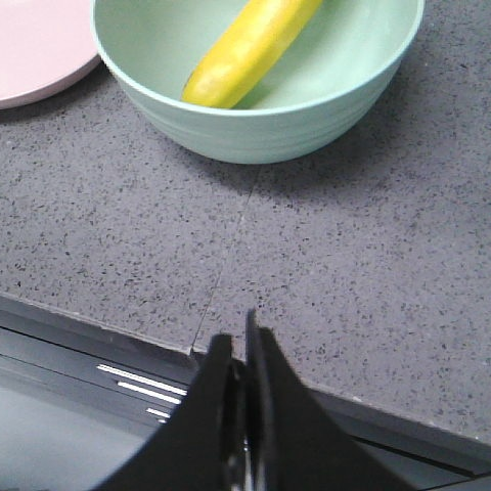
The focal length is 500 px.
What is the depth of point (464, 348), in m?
0.28
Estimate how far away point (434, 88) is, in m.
0.38
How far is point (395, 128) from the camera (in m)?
0.36
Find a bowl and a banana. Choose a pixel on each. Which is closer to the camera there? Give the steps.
Bowl: at (258, 114), depth ~ 25.0 cm
Banana: at (248, 52), depth ~ 33.5 cm
Depths: 25.0 < 33.5
Closer: bowl
